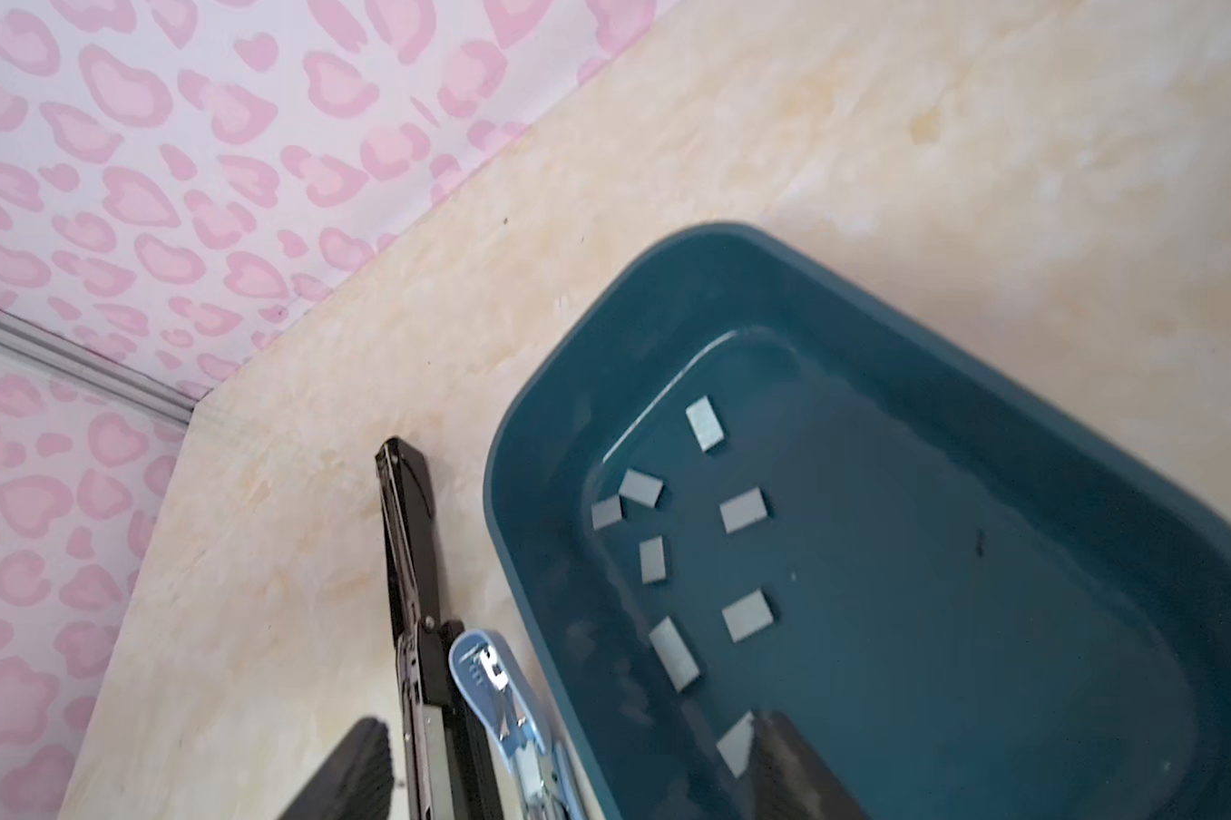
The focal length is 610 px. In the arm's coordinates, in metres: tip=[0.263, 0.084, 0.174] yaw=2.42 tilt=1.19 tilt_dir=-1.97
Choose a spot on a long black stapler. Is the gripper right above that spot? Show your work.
Long black stapler: pixel (408, 551)
Where the gripper would land: (868, 801)
Gap right in the image ≈ -0.224 m
Gap up in the image ≈ 0.131 m
Image right, in the arm's axes = (cos(yaw), sin(yaw)) = (cos(2.42), sin(2.42)) = (-0.751, 0.661)
Image up, in the arm's axes = (-sin(yaw), cos(yaw)) = (-0.661, -0.751)
Move = gap right × image right + gap up × image up = -0.224 × (-0.751, 0.661) + 0.131 × (-0.661, -0.751) = (0.082, -0.246) m
Target = tip + move = (0.263, 0.084) + (0.082, -0.246) = (0.345, -0.162) m
Distance to move = √(0.082² + (-0.246)²) = 0.259 m
Lined up (within 0.02 m)? 0.259 ≥ 0.02, so no
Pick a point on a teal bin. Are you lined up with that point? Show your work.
Teal bin: pixel (1111, 459)
Where the gripper would land: (868, 801)
Gap right in the image ≈ 0.091 m
Gap up in the image ≈ 0.057 m
Image right, in the arm's axes = (cos(yaw), sin(yaw)) = (cos(2.42), sin(2.42)) = (-0.751, 0.661)
Image up, in the arm's axes = (-sin(yaw), cos(yaw)) = (-0.661, -0.751)
Move = gap right × image right + gap up × image up = 0.091 × (-0.751, 0.661) + 0.057 × (-0.661, -0.751) = (-0.106, 0.017) m
Target = tip + move = (0.263, 0.084) + (-0.106, 0.017) = (0.157, 0.101) m
Distance to move = √((-0.106)² + 0.017²) = 0.107 m
Lined up (within 0.02 m)? 0.107 ≥ 0.02, so no
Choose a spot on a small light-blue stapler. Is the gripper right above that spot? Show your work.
Small light-blue stapler: pixel (517, 731)
Where the gripper would land: (868, 801)
Gap right in the image ≈ -0.139 m
Gap up in the image ≈ 0.031 m
Image right, in the arm's axes = (cos(yaw), sin(yaw)) = (cos(2.42), sin(2.42)) = (-0.751, 0.661)
Image up, in the arm's axes = (-sin(yaw), cos(yaw)) = (-0.661, -0.751)
Move = gap right × image right + gap up × image up = -0.139 × (-0.751, 0.661) + 0.031 × (-0.661, -0.751) = (0.084, -0.115) m
Target = tip + move = (0.263, 0.084) + (0.084, -0.115) = (0.347, -0.031) m
Distance to move = √(0.084² + (-0.115)²) = 0.142 m
Lined up (within 0.02 m)? 0.142 ≥ 0.02, so no
